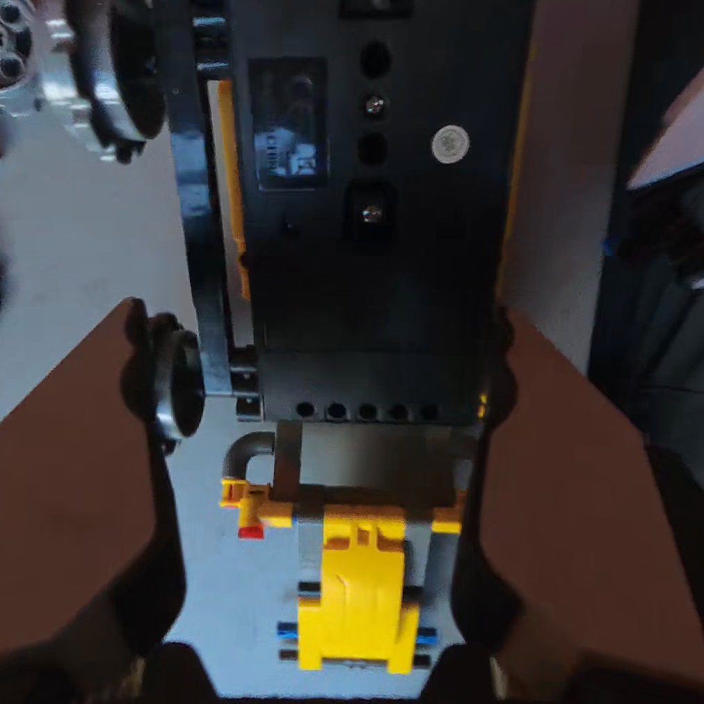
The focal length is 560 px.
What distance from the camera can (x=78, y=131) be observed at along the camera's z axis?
0.11 m

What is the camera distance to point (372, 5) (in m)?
0.10

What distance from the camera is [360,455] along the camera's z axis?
0.18m

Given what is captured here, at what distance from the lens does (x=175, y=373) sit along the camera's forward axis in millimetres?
126

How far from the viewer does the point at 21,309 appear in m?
0.18

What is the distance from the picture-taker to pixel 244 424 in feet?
0.62

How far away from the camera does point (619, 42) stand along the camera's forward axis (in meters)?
0.17

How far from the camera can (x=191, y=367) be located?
136mm

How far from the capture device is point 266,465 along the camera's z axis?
0.634 ft

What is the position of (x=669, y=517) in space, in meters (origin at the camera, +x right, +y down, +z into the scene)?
(0.042, 0.022, 0.078)

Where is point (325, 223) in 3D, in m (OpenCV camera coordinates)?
(-0.007, -0.027, 0.120)
